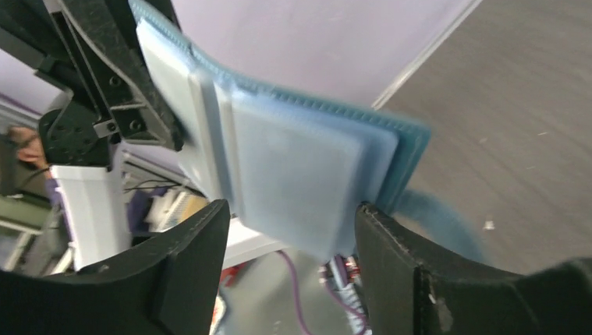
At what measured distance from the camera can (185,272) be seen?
0.289ft

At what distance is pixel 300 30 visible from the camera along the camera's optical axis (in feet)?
2.07

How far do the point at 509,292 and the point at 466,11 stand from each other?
67.4 cm

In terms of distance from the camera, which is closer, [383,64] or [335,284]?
[335,284]

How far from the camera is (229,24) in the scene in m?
0.60

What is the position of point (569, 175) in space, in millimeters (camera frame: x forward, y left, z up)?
(360, -296, -9)

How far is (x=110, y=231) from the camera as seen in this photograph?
1.275ft

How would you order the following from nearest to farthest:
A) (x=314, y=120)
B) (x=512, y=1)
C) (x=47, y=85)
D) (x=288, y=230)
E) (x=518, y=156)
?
(x=314, y=120) → (x=288, y=230) → (x=518, y=156) → (x=512, y=1) → (x=47, y=85)

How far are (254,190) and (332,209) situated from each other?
3.9 cm

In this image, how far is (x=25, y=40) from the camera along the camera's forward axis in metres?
0.26

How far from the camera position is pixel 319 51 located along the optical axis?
0.66 m

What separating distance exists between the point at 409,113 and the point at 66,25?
50.9cm

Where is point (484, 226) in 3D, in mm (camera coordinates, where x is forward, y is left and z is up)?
(408, -230, -72)

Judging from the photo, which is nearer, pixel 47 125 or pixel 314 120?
pixel 314 120

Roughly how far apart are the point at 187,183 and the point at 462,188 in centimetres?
55.2

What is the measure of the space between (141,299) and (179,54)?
0.368 feet

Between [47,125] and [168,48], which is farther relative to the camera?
[47,125]

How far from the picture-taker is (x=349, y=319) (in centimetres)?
50.1

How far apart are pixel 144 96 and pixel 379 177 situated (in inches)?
5.02

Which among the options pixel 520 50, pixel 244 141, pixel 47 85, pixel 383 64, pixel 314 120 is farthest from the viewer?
pixel 383 64

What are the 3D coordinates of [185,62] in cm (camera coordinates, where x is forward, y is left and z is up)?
(14.3, 4.7, 4.5)

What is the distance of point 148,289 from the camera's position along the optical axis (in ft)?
0.22

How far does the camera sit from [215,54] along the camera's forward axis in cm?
62.6
